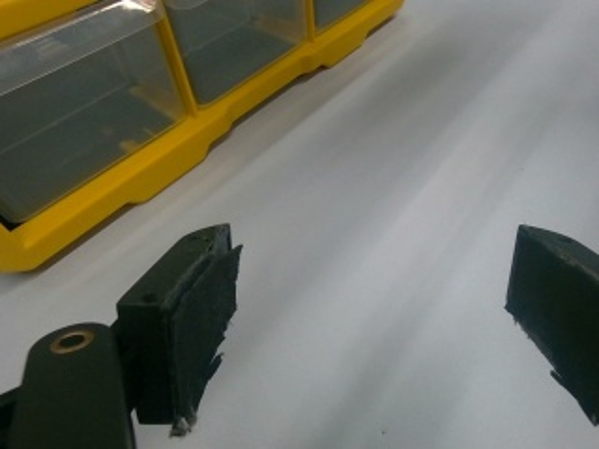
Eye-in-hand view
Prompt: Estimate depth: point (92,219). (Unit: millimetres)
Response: 243 mm

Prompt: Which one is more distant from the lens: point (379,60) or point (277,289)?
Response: point (379,60)

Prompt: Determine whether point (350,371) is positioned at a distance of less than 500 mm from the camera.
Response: yep

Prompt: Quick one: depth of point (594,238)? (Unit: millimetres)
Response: 220 mm

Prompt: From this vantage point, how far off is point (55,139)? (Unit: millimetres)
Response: 217 mm

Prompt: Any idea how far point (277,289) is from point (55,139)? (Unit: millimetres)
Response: 136 mm

